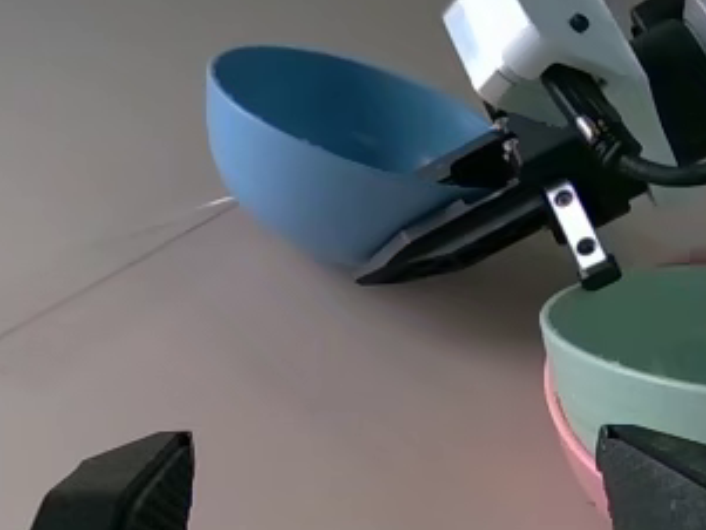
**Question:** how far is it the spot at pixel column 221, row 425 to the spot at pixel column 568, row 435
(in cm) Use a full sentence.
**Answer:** The segment joining the spot at pixel column 221, row 425 and the spot at pixel column 568, row 435 has a length of 11.2 cm.

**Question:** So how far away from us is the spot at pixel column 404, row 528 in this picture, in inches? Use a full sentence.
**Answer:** The estimated depth of the spot at pixel column 404, row 528 from the camera is 10.9 in.

